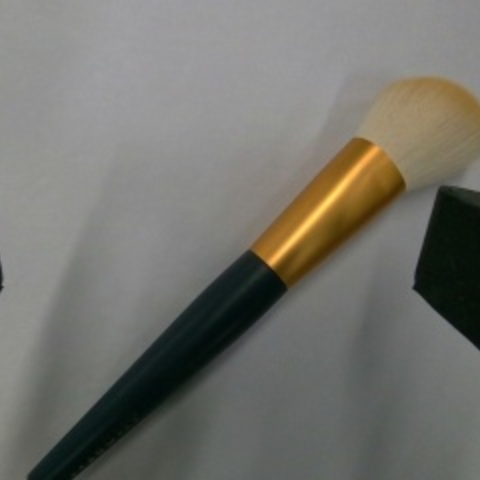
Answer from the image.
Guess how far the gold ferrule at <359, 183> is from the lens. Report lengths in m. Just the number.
0.123
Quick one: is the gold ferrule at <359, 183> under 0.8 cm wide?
nope
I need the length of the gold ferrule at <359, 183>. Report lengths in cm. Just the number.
4.5
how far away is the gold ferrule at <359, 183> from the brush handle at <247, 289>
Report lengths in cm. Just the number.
4.4
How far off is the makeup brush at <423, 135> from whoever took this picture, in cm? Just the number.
12.2
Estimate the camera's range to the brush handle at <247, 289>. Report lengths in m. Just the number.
0.123
